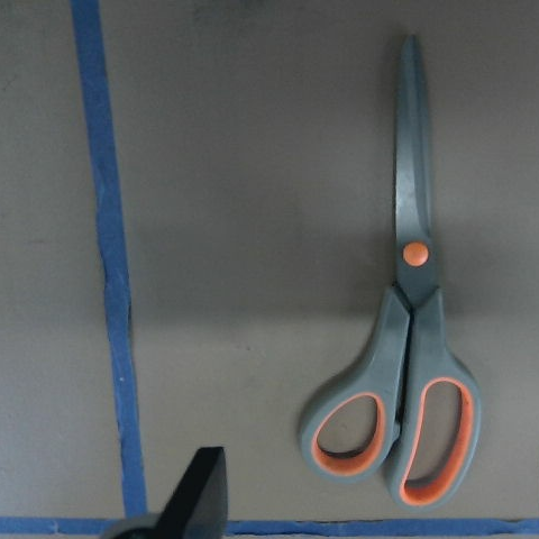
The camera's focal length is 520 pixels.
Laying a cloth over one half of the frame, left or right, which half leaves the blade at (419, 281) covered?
right
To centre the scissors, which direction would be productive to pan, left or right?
right
